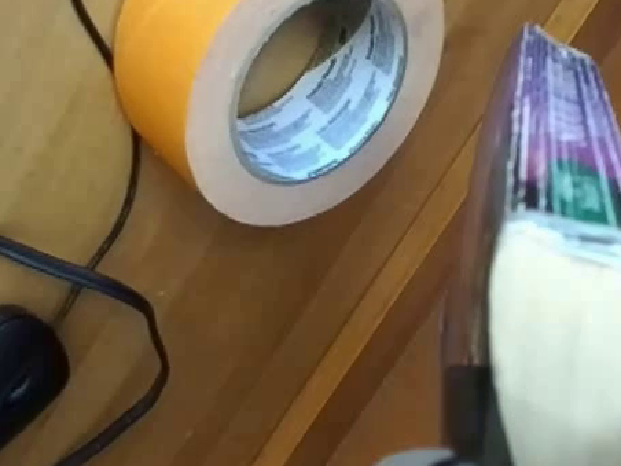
(1) Depth check: which is nearer the camera, the spot located at (580,326) or the orange tape roll located at (223,10)? Return JSON.
Solution: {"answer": "spot located at (580,326)"}
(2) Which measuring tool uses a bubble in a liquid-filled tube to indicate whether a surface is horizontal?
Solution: A spirit level
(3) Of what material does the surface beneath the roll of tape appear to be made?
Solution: Wood or wood-effect material
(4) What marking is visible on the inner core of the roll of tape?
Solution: Printed grey and white labelling
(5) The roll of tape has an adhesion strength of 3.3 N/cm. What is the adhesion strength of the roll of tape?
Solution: The adhesion strength of the roll of tape is 3.3 N/cm.
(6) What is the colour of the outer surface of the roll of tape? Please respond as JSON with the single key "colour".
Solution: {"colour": "orange"}
